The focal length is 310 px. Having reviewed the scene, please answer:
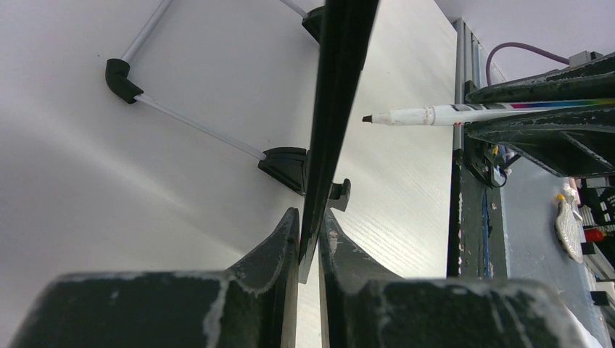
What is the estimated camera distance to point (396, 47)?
410 millimetres

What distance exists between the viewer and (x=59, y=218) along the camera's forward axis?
137 millimetres

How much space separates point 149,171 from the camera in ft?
0.549

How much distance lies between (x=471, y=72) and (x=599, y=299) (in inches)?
21.39

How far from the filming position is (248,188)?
0.667 feet

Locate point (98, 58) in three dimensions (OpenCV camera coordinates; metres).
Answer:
(-0.116, -0.063, 0.167)

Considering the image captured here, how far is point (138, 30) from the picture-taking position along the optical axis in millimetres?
187

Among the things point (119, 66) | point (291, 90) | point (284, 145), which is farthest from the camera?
point (291, 90)

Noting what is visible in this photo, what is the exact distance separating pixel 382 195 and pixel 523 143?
0.143m

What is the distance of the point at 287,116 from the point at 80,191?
0.144 meters

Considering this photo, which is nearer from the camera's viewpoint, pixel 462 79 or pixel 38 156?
pixel 38 156

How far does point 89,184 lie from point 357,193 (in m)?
0.191

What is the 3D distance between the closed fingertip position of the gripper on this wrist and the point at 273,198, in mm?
69

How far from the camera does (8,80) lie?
14.0 centimetres

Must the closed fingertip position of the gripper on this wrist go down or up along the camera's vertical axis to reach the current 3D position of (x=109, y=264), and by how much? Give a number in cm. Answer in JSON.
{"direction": "down", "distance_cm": 2.3}

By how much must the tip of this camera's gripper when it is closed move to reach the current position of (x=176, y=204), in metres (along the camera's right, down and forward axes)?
(-0.073, -0.003, 0.022)

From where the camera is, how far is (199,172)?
185 mm

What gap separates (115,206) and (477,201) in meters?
0.422

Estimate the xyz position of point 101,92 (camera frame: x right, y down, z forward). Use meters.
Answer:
(-0.111, -0.044, 0.163)

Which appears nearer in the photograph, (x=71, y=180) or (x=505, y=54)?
(x=71, y=180)

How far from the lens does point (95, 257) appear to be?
0.141 m

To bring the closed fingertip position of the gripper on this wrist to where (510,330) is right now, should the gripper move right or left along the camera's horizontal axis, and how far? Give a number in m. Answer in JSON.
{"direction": "right", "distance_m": 0.021}

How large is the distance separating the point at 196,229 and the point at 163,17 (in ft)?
0.456

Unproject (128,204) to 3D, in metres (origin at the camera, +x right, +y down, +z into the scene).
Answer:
(-0.093, 0.014, 0.156)

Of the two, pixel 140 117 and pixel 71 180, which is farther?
pixel 140 117

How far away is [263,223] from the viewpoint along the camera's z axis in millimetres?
203

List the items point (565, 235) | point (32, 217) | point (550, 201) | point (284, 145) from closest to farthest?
point (32, 217) < point (284, 145) < point (565, 235) < point (550, 201)
